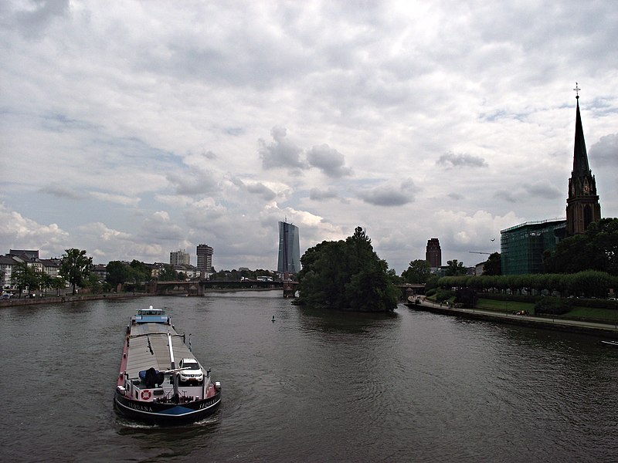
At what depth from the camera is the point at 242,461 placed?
22141 millimetres

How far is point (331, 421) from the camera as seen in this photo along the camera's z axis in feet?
91.1

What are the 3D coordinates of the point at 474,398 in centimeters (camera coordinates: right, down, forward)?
(1080, 1090, 3275)

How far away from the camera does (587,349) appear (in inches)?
2046

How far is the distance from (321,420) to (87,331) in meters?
48.6

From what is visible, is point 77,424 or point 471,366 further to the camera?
point 471,366

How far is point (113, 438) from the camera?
24719 millimetres

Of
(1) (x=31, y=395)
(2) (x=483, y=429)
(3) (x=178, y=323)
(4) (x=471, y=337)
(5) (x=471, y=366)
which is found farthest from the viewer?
(3) (x=178, y=323)

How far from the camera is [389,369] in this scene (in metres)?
42.0

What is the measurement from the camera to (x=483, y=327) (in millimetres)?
75438

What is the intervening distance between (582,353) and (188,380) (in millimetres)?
40979

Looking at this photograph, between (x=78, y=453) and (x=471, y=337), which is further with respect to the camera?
(x=471, y=337)

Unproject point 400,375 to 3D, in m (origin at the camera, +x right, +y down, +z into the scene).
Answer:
(7.23, 11.38, 39.69)

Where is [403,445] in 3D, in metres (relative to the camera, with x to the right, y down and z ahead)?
(4.60, 10.43, 24.45)

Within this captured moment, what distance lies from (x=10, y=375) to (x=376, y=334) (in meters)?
41.9

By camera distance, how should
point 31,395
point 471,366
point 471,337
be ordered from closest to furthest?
point 31,395 < point 471,366 < point 471,337

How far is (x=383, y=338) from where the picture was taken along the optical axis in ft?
203

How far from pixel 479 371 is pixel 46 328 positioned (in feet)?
184

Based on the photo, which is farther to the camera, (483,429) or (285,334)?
(285,334)

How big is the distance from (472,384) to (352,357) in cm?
1323

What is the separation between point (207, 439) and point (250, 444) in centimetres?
221

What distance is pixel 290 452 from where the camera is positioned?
23.2 m

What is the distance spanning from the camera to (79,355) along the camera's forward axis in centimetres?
4734
